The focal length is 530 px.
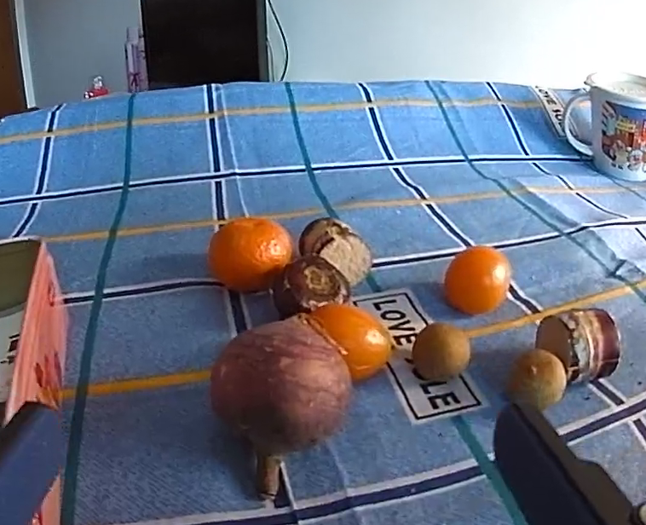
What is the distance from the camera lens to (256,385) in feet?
0.553

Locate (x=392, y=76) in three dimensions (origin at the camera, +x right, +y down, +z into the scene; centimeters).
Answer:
(21.9, -56.5, 151.1)

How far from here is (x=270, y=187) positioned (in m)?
0.416

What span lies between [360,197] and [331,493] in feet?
0.870

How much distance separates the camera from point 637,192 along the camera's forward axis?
0.452 m

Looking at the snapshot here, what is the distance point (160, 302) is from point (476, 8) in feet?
4.262

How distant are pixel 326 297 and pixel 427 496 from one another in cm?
11.3

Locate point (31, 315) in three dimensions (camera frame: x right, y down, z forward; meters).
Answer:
(-0.117, 0.022, 0.186)

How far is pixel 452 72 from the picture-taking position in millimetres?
1372

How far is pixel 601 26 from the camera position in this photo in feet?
3.417

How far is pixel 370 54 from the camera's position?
1529 mm

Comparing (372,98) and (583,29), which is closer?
(372,98)

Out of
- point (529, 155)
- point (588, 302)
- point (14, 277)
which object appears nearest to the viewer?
point (14, 277)

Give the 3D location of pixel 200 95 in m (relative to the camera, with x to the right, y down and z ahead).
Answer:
(-0.118, -0.163, 0.481)

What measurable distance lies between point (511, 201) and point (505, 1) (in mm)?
1050

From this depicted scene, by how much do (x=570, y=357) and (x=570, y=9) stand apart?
3.953ft

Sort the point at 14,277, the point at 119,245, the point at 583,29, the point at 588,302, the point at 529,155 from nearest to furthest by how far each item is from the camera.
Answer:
1. the point at 14,277
2. the point at 588,302
3. the point at 119,245
4. the point at 529,155
5. the point at 583,29

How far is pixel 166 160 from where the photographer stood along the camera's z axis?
1.421 ft

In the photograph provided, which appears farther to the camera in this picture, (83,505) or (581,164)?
(581,164)

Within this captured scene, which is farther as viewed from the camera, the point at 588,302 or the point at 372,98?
the point at 372,98

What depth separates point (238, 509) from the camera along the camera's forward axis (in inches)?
6.46

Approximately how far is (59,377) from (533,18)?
4.370ft

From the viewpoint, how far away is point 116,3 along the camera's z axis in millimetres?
2436
